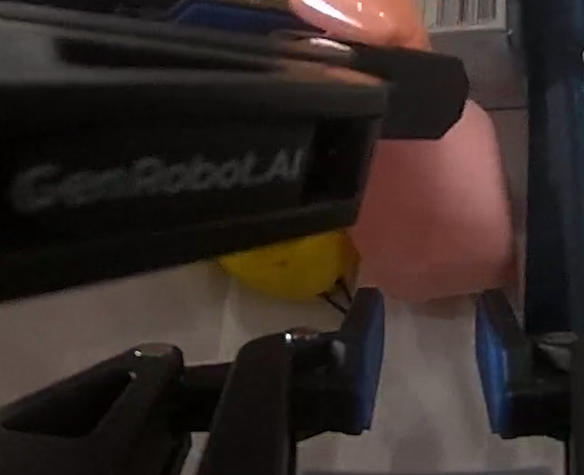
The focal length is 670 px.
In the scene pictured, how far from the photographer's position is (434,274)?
0.170 metres

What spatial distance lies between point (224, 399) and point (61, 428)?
0.068 ft

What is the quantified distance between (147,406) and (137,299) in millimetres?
115

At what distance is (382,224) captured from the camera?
158mm

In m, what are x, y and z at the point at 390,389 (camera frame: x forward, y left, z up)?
(0.191, -0.027, -0.044)

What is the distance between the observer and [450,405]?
183 millimetres

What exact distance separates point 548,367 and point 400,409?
10.5 centimetres

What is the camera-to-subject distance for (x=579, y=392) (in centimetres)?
7.6

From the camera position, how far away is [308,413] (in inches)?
3.56

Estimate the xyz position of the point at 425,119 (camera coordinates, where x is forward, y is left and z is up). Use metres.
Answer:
(0.123, -0.024, 0.022)

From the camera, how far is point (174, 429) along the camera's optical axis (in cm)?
8.5

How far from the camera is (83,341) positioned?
17.1 cm

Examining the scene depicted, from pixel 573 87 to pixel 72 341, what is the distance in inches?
5.70

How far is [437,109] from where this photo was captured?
123mm

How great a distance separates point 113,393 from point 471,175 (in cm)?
10.1

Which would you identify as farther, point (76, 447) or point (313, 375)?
point (313, 375)

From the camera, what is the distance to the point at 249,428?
2.91 inches

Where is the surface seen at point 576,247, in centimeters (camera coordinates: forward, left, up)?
(15.2, -6.7, -0.3)

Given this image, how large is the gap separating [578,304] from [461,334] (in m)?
0.046
